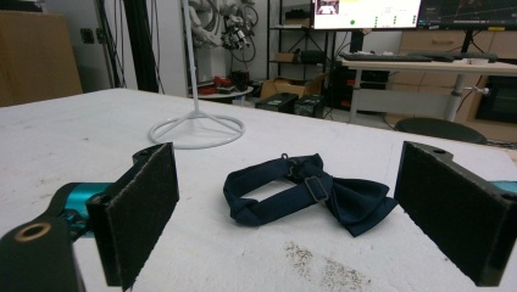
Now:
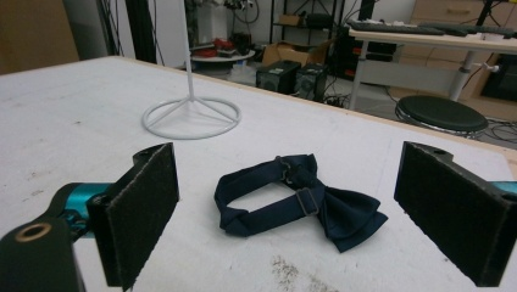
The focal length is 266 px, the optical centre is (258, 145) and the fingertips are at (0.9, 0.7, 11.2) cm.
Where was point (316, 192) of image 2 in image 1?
[324, 181]
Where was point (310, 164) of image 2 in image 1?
[315, 161]
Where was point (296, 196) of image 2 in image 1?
[305, 184]
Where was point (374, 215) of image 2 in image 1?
[385, 200]
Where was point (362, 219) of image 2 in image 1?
[373, 204]
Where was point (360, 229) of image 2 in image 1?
[371, 213]
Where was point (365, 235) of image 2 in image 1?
[377, 219]
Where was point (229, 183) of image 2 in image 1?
[237, 178]
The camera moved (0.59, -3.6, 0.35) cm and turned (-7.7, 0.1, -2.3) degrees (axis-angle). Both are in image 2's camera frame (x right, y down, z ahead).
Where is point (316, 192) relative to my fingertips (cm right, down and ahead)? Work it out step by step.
In image 1: (324, 181)
Lens distortion: small
Corrected for the turn = (324, 181) rotated by (7.7, -0.1, 2.3) degrees = (322, 148)
Shift in y = 148 - 192 = -44 px
Pixels from centre = 148 - 145 = 3 px
Depth = (focal length * move down - pixels from centre * move ahead) / shift = (266 * (-3.6) - 3 * 0.35) / (-44) = (-957.6 - 1.05) / (-44) = -958.65 / (-44) = 21.8 cm
Right of the camera = (x - centre x) * depth / focal length = (316 - 258) * 21.8 / 266 = 4.8 cm
Down from the camera = (y - centre y) * depth / focal length = (192 - 145) * 21.8 / 266 = 3.9 cm
Offset = (right, down, depth) - fingertips = (4.8, 3.9, 21.8) - (0.9, 0.7, 11.2) = (3.9, 3.2, 10.6) cm
Between the fingers? no
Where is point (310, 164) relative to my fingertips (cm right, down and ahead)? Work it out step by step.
In image 1: (315, 161)
Lens distortion: small
Corrected for the turn = (315, 161) rotated by (7.7, -0.1, 2.3) degrees = (315, 127)
Shift in y = 127 - 164 = -37 px
Pixels from centre = 127 - 145 = -18 px
Depth = (focal length * move down - pixels from centre * move ahead) / shift = (266 * (-3.6) - (-18) * 0.35) / (-37) = (-957.6 - (-6.3)) / (-37) = -951.3 / (-37) = 25.7 cm
Right of the camera = (x - centre x) * depth / focal length = (310 - 258) * 25.7 / 266 = 5.0 cm
Down from the camera = (y - centre y) * depth / focal length = (164 - 145) * 25.7 / 266 = 1.8 cm
Offset = (right, down, depth) - fingertips = (5.0, 1.8, 25.7) - (0.9, 0.7, 11.2) = (4.1, 1.1, 14.5) cm
Between the fingers? no
